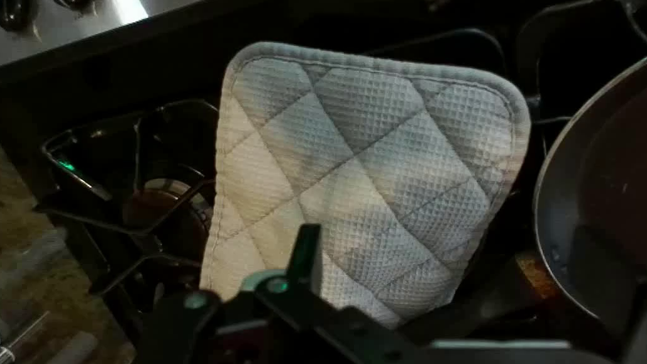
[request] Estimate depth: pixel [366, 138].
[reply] ~27.8 centimetres
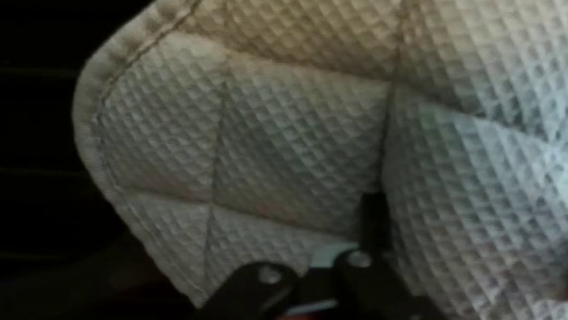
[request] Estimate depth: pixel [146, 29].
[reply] ~17.6 centimetres
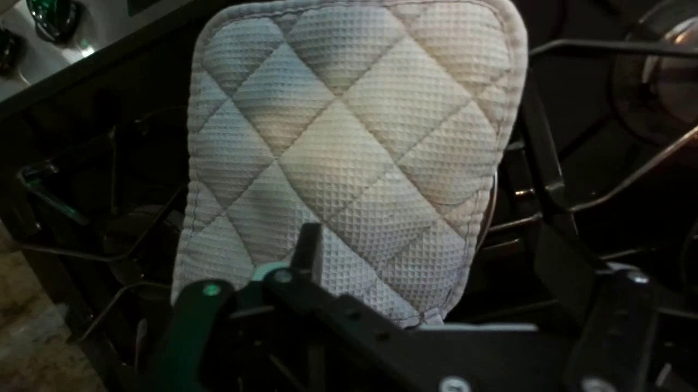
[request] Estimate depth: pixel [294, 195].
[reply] ~21.8 centimetres
